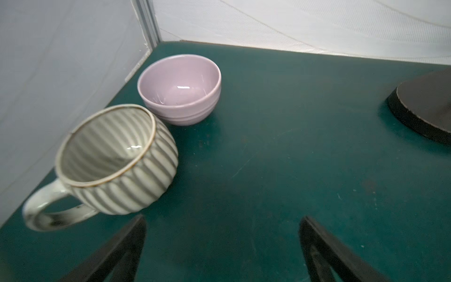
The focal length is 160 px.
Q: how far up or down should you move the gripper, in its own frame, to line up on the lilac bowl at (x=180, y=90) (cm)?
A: Up: 3.2 centimeters.
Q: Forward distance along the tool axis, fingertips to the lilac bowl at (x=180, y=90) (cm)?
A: About 21.0 centimeters.
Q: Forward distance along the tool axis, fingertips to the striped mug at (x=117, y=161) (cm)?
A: About 9.1 centimeters.
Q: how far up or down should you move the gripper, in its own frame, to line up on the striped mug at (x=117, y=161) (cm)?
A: Down: 2.1 centimeters.
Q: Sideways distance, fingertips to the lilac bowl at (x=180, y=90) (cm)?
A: Left: 7.2 centimeters.
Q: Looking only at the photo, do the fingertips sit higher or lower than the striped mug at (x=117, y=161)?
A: Lower.
